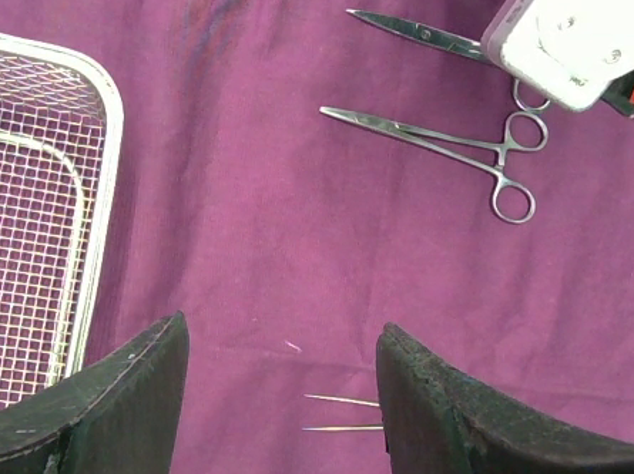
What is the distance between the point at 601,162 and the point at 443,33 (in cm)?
12.8

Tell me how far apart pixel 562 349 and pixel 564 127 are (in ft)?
0.442

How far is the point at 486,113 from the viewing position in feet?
1.105

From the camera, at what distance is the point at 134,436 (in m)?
0.098

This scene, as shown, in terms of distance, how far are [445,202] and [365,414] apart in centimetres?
12.7

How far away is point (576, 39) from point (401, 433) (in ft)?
0.471

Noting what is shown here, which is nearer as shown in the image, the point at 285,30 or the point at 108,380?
the point at 108,380

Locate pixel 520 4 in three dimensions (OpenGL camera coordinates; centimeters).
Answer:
(6.8, 7.7, -19.4)

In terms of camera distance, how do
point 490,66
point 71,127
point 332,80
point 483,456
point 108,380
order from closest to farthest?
point 483,456 → point 108,380 → point 71,127 → point 332,80 → point 490,66

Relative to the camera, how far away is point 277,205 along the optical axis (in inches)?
11.65

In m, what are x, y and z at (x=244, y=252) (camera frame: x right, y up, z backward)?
(-0.038, -0.008, -0.288)

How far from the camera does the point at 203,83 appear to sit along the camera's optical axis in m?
0.288

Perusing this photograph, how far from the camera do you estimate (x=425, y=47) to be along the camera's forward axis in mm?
329

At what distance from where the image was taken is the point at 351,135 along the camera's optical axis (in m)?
0.312

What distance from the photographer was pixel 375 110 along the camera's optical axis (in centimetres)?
31.7

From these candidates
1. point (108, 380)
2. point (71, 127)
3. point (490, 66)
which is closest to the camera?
point (108, 380)

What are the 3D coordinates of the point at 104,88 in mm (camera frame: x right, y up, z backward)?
(-81, 56, -210)

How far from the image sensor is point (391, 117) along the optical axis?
12.56 inches

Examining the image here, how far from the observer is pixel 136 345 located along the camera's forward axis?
12.0cm

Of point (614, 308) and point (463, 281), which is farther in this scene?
point (614, 308)

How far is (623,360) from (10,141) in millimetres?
366

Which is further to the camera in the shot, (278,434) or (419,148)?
(419,148)

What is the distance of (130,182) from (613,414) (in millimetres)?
312
